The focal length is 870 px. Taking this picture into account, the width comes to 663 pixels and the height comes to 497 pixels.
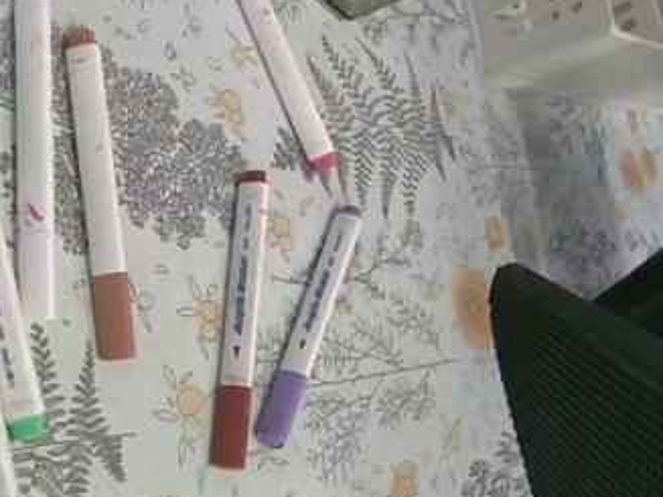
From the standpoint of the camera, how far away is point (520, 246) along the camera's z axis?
1.816 feet

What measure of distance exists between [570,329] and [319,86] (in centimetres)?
33.1

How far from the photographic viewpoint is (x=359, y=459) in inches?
15.77

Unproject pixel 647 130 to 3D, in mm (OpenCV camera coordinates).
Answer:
(265, -101, 759)

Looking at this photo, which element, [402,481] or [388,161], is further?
[388,161]

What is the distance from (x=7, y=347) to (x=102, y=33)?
13.4 cm

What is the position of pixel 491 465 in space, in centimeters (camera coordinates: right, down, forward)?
(8.2, 11.2, 47.9)

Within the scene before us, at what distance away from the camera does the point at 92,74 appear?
1.029 feet

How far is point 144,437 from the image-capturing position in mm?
315

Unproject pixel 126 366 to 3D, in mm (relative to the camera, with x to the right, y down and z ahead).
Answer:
(-74, 42, 314)

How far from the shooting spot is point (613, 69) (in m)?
0.579

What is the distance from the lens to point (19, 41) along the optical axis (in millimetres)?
298

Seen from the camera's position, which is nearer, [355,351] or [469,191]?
[355,351]

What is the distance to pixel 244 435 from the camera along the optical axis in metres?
0.340

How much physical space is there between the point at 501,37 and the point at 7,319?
38.0cm

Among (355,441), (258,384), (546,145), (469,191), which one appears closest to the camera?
(258,384)

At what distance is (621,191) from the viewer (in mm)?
690

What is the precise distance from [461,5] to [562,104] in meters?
0.127

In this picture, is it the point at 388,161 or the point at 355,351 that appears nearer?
the point at 355,351

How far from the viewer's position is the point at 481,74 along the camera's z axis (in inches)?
21.98

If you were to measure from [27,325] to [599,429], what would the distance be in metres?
0.218

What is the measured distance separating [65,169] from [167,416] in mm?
98

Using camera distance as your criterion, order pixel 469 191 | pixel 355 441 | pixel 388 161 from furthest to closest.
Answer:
1. pixel 469 191
2. pixel 388 161
3. pixel 355 441
